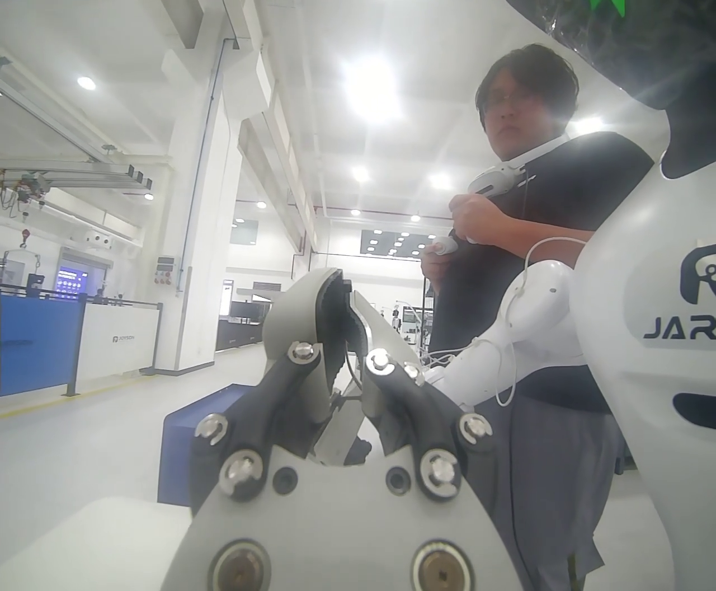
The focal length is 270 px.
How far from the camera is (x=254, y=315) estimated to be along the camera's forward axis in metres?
7.29

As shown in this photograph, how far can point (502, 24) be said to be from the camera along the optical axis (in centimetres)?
439.2

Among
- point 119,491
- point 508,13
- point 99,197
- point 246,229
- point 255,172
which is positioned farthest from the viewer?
point 246,229

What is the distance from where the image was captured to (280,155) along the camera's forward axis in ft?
22.44

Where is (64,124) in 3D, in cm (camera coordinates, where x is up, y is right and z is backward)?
(245.4, -408.3, -342.7)

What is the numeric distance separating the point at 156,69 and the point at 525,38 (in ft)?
22.54

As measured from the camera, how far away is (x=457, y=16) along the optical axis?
444.5cm

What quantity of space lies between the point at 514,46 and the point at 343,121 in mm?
3814

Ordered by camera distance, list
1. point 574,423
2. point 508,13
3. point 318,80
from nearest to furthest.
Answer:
point 574,423 → point 508,13 → point 318,80

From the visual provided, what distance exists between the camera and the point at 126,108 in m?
4.54

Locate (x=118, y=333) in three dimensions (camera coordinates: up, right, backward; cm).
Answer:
(-51.3, -312.0, -349.6)

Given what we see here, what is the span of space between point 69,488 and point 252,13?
733.3 cm

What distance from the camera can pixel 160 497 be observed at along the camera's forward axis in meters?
0.63

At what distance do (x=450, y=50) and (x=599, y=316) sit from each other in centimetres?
698.7

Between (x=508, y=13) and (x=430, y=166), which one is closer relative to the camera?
(x=508, y=13)

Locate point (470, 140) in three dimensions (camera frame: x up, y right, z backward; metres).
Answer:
(3.835, 3.032, -6.486)

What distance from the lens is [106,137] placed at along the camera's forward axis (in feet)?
13.39

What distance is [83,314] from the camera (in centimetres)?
294.9

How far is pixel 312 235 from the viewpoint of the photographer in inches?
353.30

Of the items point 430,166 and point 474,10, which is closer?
point 474,10

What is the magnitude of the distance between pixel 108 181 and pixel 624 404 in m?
6.15

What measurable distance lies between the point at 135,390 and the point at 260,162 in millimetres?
6157

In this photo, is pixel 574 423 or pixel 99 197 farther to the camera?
pixel 99 197
